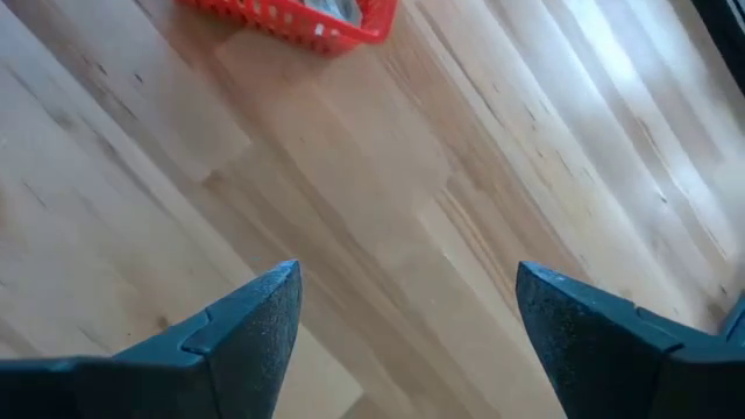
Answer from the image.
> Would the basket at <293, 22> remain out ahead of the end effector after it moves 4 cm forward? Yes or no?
Yes
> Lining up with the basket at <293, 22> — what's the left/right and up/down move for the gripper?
5.0 cm left / 7.6 cm up
